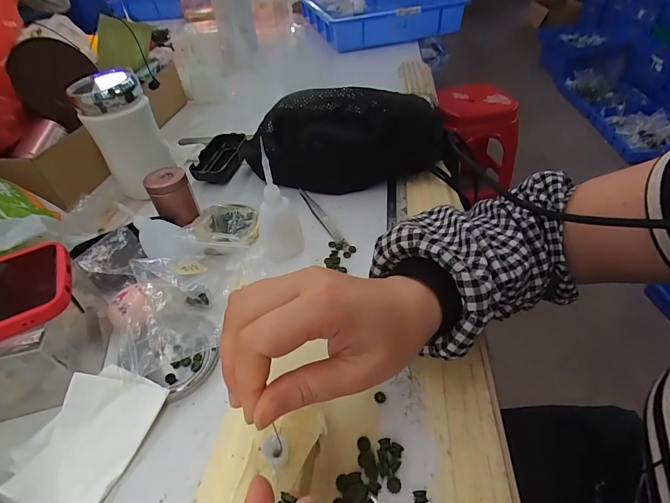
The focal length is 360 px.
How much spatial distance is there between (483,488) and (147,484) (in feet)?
0.705

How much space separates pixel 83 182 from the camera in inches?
18.51

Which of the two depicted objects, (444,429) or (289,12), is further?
(289,12)

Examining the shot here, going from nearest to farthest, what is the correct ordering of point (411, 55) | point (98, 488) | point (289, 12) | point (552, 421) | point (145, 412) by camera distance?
point (98, 488) → point (145, 412) → point (552, 421) → point (411, 55) → point (289, 12)

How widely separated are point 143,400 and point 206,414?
47 millimetres

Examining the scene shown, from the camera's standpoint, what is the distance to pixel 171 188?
15.22 inches

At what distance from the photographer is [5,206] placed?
13.10 inches

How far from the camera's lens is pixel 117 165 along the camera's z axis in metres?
0.446

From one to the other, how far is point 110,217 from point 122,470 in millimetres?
321

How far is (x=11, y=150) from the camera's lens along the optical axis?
16.85 inches

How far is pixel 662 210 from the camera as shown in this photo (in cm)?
23.5

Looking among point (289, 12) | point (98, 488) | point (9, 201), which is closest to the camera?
point (98, 488)

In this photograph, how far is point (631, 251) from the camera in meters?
0.275

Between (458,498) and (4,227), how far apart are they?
1.408 ft

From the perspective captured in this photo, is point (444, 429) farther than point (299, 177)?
No

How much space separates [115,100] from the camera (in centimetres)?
40.3

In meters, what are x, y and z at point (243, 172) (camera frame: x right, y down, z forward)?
(-0.135, -0.116, 0.523)

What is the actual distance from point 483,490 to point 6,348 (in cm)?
31.4

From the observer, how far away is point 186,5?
0.941 m

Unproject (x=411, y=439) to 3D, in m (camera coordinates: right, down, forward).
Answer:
(0.052, 0.127, 0.241)

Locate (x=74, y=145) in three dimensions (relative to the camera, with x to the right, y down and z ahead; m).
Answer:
(-0.324, -0.132, 0.443)

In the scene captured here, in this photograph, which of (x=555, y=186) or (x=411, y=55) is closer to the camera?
(x=555, y=186)

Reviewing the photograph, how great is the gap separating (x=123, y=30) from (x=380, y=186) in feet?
1.462
